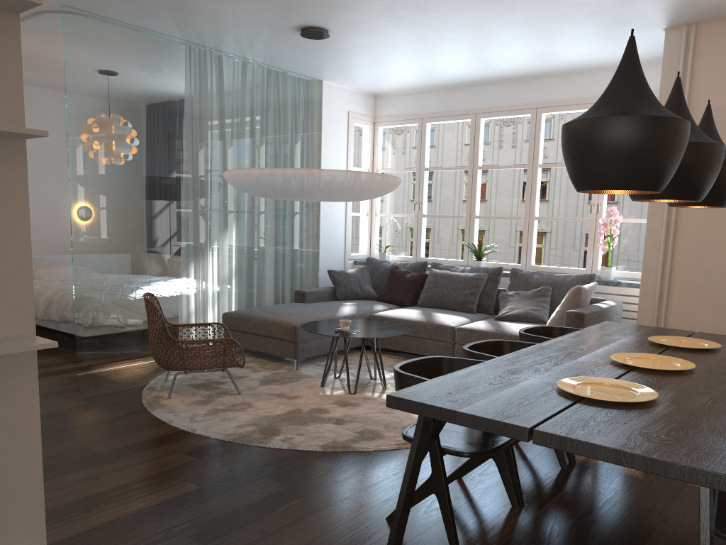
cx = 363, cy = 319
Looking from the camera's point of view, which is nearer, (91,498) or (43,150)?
(91,498)

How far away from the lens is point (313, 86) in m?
6.73

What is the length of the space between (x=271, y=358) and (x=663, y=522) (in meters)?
3.76

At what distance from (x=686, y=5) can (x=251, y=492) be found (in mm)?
4188

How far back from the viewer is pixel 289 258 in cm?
676

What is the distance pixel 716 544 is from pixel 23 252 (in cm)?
278

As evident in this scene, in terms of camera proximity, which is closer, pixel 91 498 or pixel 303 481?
pixel 91 498

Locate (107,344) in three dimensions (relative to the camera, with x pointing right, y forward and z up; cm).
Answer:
(-212, 520, -21)

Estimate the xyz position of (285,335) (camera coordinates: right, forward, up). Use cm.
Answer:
(-66, 537, -13)

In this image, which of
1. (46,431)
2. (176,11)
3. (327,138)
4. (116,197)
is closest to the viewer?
(46,431)

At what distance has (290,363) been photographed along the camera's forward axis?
561 cm

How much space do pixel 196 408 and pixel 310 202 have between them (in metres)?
3.33

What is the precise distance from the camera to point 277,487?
304 centimetres

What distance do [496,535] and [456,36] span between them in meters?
4.04

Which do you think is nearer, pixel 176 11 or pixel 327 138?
pixel 176 11

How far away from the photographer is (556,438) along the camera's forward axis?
1856 millimetres

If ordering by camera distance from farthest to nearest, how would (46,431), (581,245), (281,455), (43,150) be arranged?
(581,245), (43,150), (46,431), (281,455)

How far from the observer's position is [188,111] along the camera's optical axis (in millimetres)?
5554

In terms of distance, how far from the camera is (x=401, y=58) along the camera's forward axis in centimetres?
582

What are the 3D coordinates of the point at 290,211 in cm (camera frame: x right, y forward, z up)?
(-77, 668, 116)

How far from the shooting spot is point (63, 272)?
285 inches

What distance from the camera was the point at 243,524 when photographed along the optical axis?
105 inches

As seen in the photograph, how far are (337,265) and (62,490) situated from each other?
15.8ft
